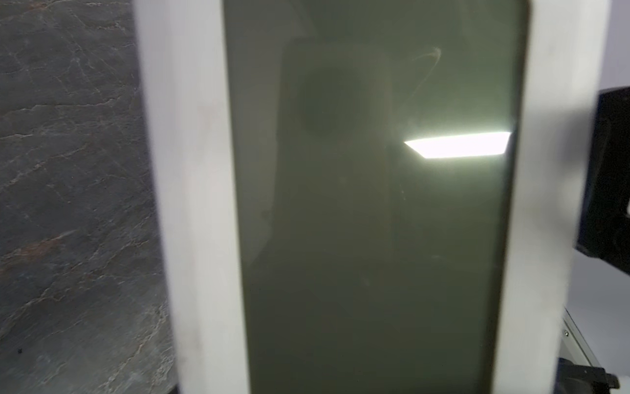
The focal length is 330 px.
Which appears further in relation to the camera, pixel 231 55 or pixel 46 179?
pixel 46 179

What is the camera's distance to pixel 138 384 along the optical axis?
25.1 cm

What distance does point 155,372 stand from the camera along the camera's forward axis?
25.8cm

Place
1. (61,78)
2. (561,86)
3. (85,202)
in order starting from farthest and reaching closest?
(61,78)
(85,202)
(561,86)

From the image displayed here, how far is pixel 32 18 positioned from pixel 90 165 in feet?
0.456

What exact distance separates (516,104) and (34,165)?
12.86 inches

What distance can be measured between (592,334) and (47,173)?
2.693 ft

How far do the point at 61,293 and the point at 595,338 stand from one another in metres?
0.792

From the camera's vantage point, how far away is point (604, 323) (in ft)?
1.798

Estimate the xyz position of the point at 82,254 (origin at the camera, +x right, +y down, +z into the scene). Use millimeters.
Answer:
(-166, 38, 266)

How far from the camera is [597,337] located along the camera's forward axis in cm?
56.6

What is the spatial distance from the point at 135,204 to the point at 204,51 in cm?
27.5

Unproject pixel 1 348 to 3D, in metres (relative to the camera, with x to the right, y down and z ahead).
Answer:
(-0.187, 0.085, 0.229)

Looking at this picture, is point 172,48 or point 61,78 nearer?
point 172,48

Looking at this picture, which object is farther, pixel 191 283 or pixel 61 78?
pixel 61 78

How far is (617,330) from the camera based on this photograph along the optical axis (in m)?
0.543

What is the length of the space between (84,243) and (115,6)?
23.5 centimetres

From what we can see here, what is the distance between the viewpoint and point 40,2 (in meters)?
0.324

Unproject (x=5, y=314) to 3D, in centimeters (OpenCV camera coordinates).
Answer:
(-19.1, 6.8, 23.6)

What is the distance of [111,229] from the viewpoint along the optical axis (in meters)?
0.280

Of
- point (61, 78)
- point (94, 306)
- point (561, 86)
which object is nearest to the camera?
point (561, 86)

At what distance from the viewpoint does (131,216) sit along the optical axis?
29.0cm

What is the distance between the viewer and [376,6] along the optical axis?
0.051 metres
